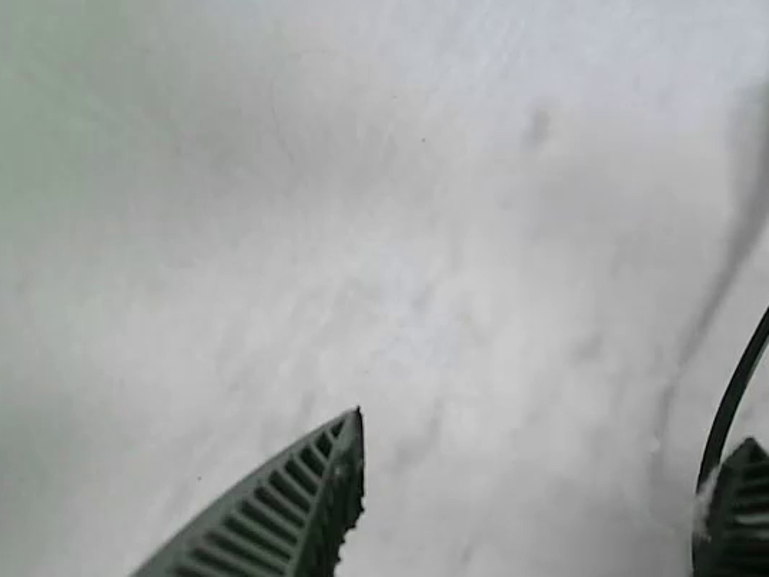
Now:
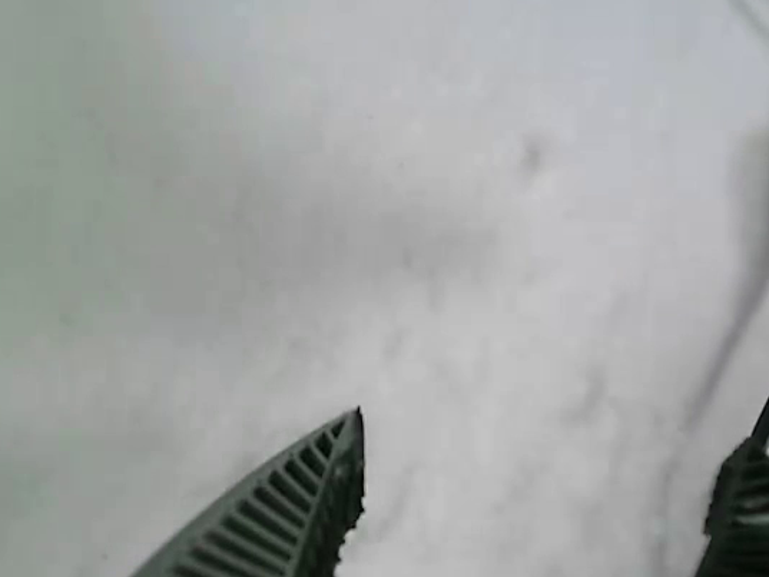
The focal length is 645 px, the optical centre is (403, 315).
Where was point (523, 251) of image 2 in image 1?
[532, 208]
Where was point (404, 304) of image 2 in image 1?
[427, 260]
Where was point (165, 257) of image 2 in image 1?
[220, 228]
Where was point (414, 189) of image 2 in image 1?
[433, 157]
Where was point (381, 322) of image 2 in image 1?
[408, 278]
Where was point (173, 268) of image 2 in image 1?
[228, 238]
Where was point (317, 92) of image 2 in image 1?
[342, 72]
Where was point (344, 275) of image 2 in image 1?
[374, 237]
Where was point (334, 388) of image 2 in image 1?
[369, 336]
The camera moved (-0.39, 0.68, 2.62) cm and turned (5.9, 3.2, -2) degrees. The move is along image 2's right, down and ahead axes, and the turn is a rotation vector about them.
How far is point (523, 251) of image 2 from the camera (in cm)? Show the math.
Match in image 1: (532, 208)
Lens distortion: small
With the camera's turn undone = (532, 208) rotated by (-5.9, -3.2, 2) degrees = (496, 280)
Parallax in y = 280 − 251 = 29 px
Pixels from centre = 280 − 315 = -35 px
Depth = (focal length × move down − pixels from centre × move ahead) ÷ parallax = (645 × 0.68 − (-35) × 2.62) ÷ 29 = (438.6 − (-91.7)) ÷ 29 = 530.3 ÷ 29 = 18.3 cm
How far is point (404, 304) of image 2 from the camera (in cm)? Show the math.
Match in image 1: (427, 260)
Lens distortion: small
With the camera's turn undone = (427, 260) rotated by (-5.9, -3.2, 2) degrees = (392, 327)
Parallax in y = 327 − 304 = 23 px
Pixels from centre = 327 − 315 = 12 px
Depth = (focal length × move down − pixels from centre × move ahead) ÷ parallax = (645 × 0.68 − 12 × 2.62) ÷ 23 = (438.6 − 31.44) ÷ 23 = 407.16 ÷ 23 = 17.7 cm
